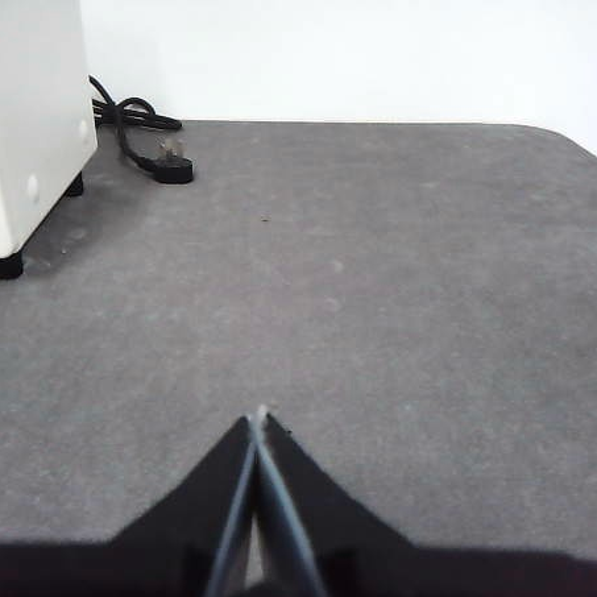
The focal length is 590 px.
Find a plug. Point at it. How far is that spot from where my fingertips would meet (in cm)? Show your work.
Where the fingertips would meet: pixel (260, 429), depth ≈ 13.4 cm
Plug: pixel (173, 170), depth ≈ 54.9 cm
Forward = object depth - fingertip depth = 54.9 - 13.4 = 41.5 cm
Right of the fingertips ≈ -8.1 cm
Down from the fingertips ≈ -15.9 cm
Total distance = sqrt(forward^2 + right^2 + down^2) = sqrt(41.5^2 + (-8.1)^2 + (-15.9)^2) = 45.2 cm
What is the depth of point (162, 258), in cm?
43.2
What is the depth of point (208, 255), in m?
0.438
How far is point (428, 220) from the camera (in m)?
0.501
